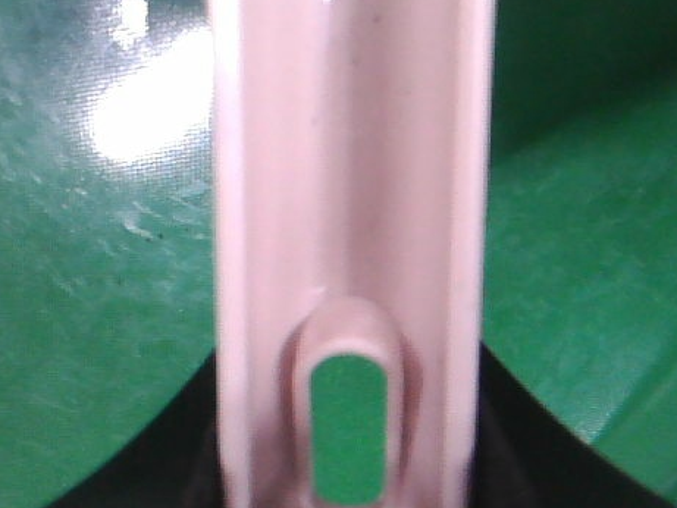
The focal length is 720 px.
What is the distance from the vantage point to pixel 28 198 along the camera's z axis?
0.178 meters

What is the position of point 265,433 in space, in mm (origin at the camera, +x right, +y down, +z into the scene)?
(-8, 21, 85)

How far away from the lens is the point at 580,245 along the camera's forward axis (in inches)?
7.18

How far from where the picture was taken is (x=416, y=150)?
107mm

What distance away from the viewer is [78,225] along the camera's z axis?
0.181 meters

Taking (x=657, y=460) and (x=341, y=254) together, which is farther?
(x=657, y=460)

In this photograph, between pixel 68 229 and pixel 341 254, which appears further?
pixel 68 229

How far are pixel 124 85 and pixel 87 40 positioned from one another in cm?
1.2

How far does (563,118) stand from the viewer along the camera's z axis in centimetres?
16.5

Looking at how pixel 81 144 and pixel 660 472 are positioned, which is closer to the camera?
pixel 81 144

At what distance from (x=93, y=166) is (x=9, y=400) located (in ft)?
0.269

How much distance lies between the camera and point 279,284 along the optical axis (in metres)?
0.105

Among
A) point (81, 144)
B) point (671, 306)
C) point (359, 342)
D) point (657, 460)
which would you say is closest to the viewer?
point (359, 342)

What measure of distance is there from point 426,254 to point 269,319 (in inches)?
0.94

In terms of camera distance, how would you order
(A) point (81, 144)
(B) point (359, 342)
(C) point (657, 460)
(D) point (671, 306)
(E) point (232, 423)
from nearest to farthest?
1. (E) point (232, 423)
2. (B) point (359, 342)
3. (A) point (81, 144)
4. (D) point (671, 306)
5. (C) point (657, 460)

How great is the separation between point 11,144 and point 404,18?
4.21 inches

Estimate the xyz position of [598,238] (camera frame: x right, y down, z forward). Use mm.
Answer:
(65, -4, 181)

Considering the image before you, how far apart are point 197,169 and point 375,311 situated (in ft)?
0.263

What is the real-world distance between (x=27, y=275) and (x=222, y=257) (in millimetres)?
115

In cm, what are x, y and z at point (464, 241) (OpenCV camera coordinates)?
(1.7, -0.2, 9.6)

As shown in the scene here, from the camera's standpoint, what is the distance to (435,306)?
100 mm

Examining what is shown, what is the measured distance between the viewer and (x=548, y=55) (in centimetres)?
15.8

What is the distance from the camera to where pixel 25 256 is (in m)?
0.187
